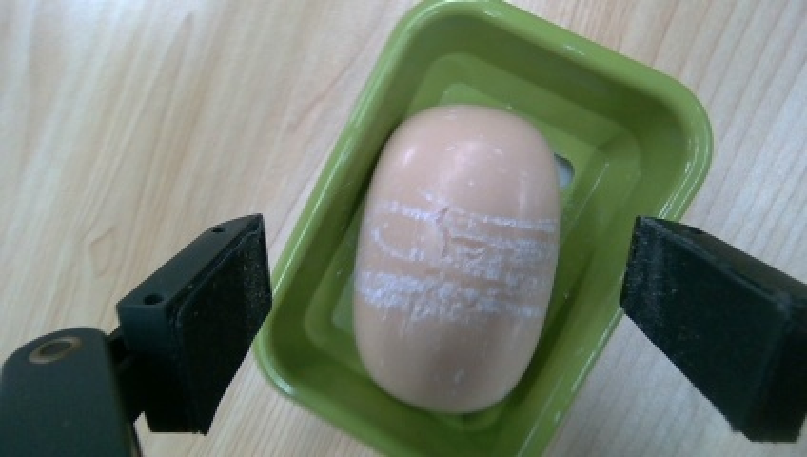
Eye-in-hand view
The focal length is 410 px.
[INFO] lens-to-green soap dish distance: 0.121 m
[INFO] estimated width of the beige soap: 0.054 m
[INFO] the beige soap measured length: 0.087 m
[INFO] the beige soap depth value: 0.110 m
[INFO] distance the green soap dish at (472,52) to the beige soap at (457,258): 0.061 m
